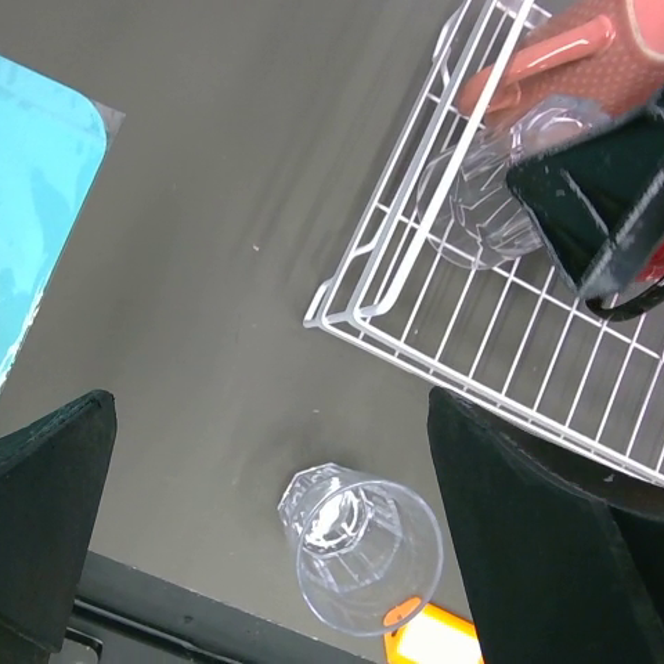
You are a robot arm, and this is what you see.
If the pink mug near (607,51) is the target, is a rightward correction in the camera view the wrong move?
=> No.
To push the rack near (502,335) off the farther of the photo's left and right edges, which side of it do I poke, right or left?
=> Right.
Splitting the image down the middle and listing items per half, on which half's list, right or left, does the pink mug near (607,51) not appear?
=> Left.
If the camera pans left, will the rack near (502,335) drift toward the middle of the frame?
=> No.
